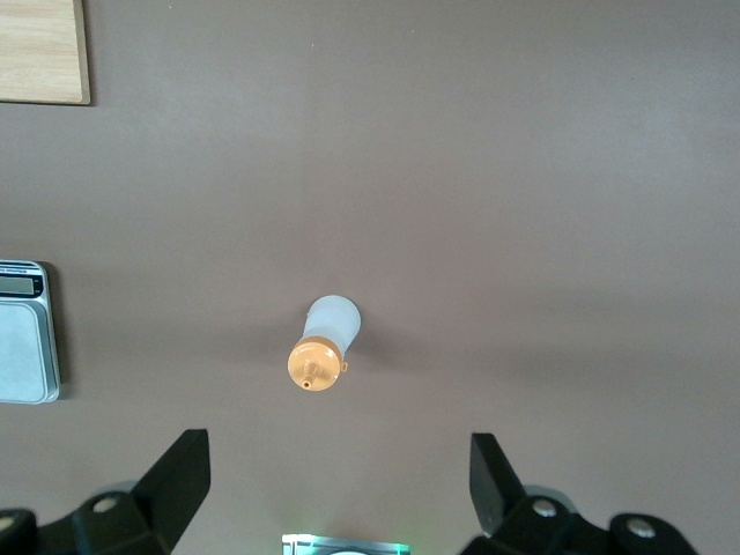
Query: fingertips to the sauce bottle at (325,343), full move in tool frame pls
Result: Shift 3.4 centimetres to the left, 3.8 centimetres down and 28.2 centimetres forward.
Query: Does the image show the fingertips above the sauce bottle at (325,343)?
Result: No.
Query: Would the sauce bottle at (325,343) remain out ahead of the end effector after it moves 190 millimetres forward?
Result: yes
